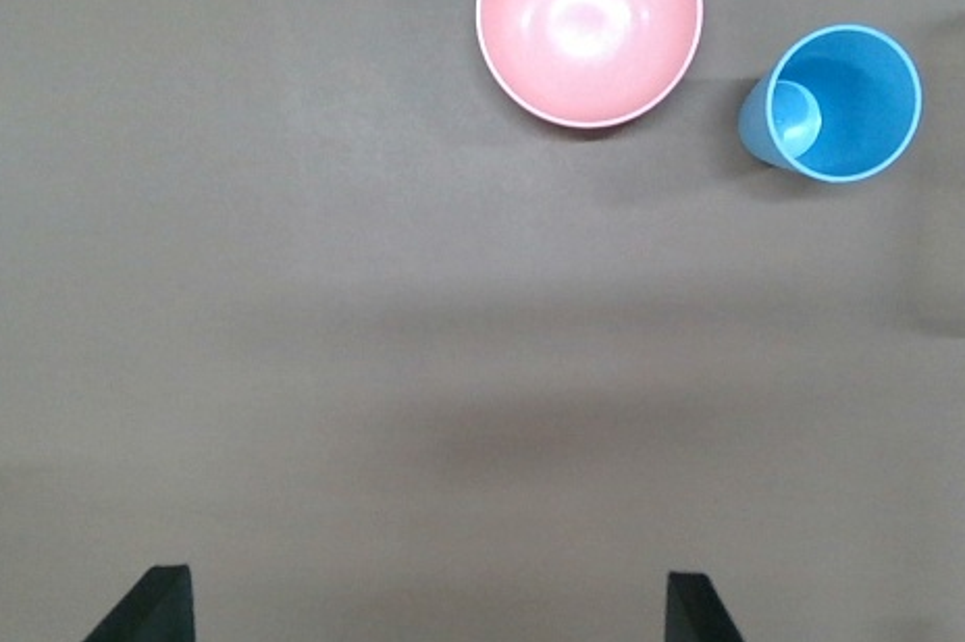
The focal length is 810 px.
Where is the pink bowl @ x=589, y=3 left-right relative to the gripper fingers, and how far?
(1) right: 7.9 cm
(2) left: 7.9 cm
1
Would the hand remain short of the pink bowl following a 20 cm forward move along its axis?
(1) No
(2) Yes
2
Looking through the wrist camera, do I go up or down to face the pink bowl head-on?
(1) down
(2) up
2
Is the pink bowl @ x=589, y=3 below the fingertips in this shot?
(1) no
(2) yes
1
